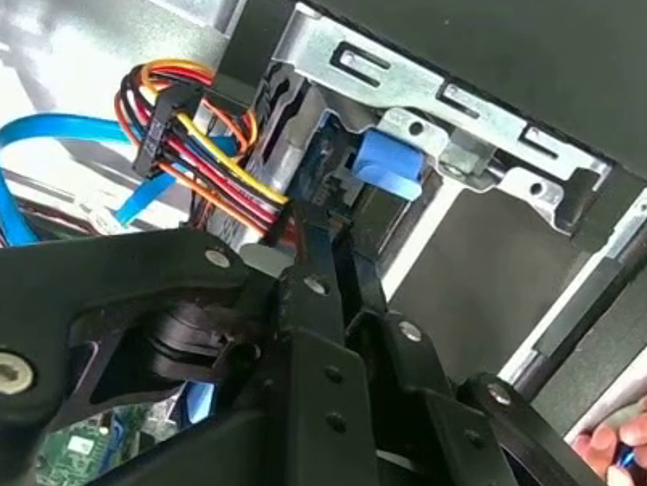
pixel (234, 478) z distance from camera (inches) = 2.9
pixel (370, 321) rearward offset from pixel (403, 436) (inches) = 1.1
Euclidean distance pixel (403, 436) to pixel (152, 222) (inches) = 9.1
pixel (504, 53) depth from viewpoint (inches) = 5.2
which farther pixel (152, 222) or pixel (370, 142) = pixel (152, 222)
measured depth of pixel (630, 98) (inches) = 5.5
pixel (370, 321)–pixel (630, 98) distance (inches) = 2.8
